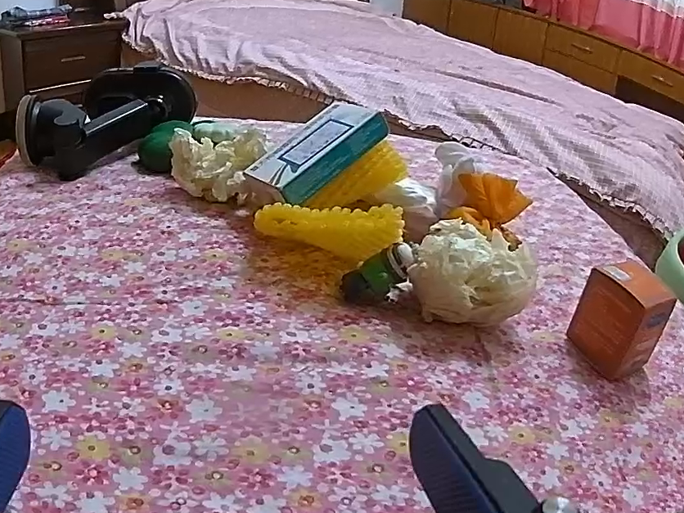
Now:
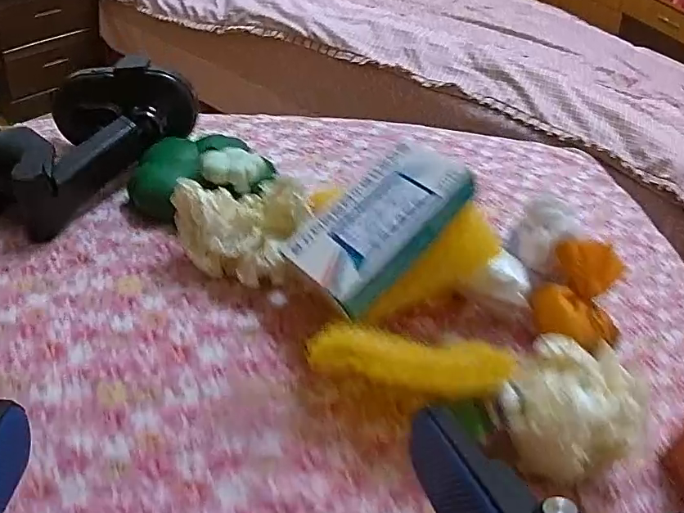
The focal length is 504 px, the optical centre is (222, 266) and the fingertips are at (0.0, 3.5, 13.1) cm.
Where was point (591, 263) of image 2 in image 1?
[494, 193]
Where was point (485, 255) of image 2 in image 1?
[397, 176]
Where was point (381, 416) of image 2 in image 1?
[311, 276]
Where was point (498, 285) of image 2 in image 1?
[410, 200]
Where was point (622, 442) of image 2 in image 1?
[504, 283]
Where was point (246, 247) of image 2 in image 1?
[220, 172]
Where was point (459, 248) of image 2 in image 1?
[376, 168]
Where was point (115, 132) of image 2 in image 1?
[131, 108]
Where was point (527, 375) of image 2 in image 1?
[421, 237]
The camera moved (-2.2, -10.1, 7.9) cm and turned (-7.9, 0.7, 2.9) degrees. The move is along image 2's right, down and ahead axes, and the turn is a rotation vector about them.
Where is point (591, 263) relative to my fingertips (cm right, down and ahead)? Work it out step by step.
Same point in image 1: (494, 193)
Lens distortion: too large to triangulate
Estimated depth ≈ 21.7 cm
Right of the camera ≈ 19.8 cm
Down from the camera ≈ -0.2 cm
From the fingertips = (right, down, depth) − fingertips = (19.8, -0.2, 21.7) − (0.0, 3.5, 13.1) = (19.8, -3.7, 8.6) cm
Would the fingertips close on that exact spot? no
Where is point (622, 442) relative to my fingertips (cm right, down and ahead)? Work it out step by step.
Same point in image 1: (504, 283)
Lens distortion: too large to triangulate
Estimated depth ≈ 14.5 cm
Right of the camera ≈ 16.0 cm
Down from the camera ≈ 7.0 cm
From the fingertips = (right, down, depth) − fingertips = (16.0, 7.0, 14.5) − (0.0, 3.5, 13.1) = (16.0, 3.5, 1.4) cm
Would the fingertips close on that exact spot? no
